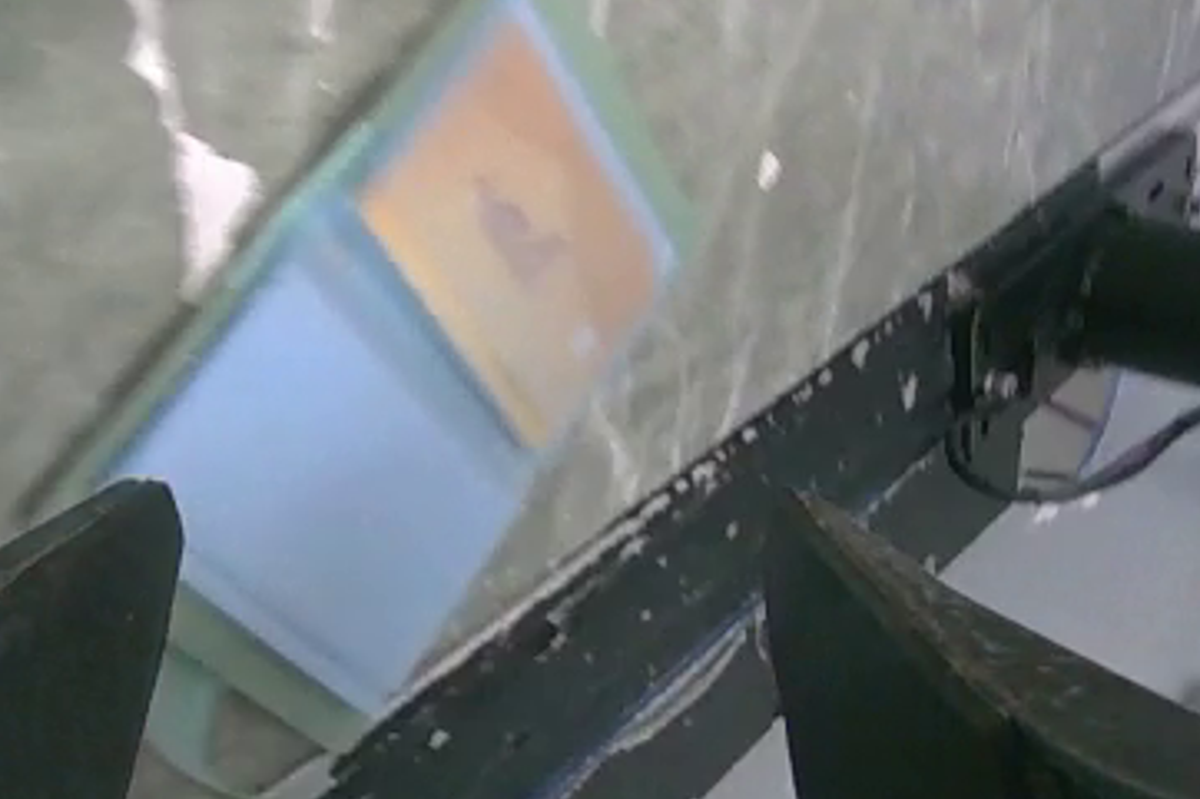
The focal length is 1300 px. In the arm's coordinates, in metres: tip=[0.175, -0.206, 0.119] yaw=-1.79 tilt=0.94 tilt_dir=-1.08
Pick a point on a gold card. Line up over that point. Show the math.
Gold card: pixel (515, 240)
Where the gripper would land: (63, 316)
Error right in the picture: about 0.102 m
Error up in the picture: about -0.002 m
Picture right, in the arm's axes = (cos(yaw), sin(yaw)) = (cos(-1.79), sin(-1.79)) = (-0.217, -0.976)
Picture up, in the arm's axes = (-sin(yaw), cos(yaw)) = (0.976, -0.217)
Move = error right * picture right + error up * picture up = 0.102 * (-0.217, -0.976) + (-0.002) * (0.976, -0.217) = (-0.024, -0.099) m
Goal = tip + move = (0.175, -0.206) + (-0.024, -0.099) = (0.151, -0.305) m
Distance to move = sqrt((-0.024)^2 + (-0.099)^2) = 0.102 m
Lined up before moving (within 0.02 m)? 0.102 >= 0.02, so no
